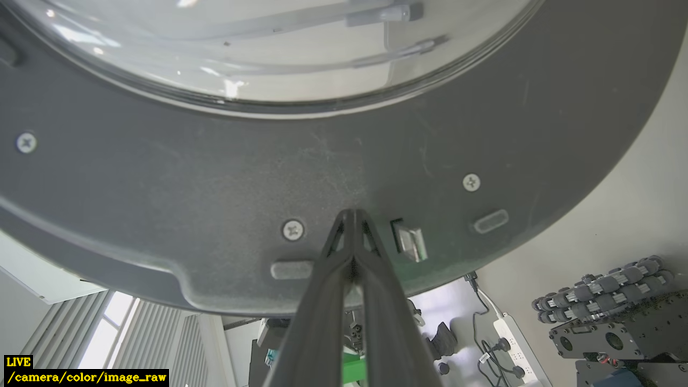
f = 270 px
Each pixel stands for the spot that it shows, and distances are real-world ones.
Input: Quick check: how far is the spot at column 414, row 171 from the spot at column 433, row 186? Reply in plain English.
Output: Straight line: 0.013 meters.
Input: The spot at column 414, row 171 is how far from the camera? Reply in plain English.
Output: 0.139 meters or so.
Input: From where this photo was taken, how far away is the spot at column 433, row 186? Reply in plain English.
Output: Depth: 0.138 meters.
